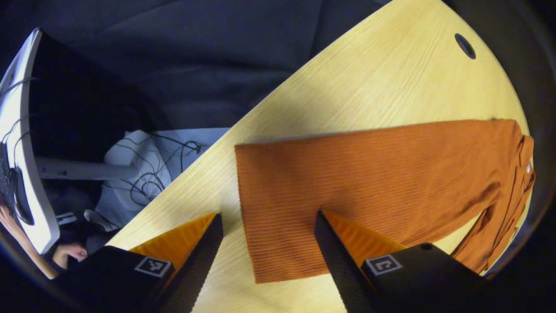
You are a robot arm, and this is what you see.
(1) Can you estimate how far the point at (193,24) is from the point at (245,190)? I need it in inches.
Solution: 19.8
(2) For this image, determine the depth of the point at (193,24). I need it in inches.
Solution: 14.8
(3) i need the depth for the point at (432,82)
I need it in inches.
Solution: 6.1
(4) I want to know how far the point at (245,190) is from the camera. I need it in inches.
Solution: 5.6
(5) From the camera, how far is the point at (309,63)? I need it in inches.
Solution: 5.8
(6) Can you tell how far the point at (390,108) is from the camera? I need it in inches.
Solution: 6.0
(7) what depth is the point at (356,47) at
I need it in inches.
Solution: 6.0
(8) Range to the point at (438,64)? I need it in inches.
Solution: 6.2
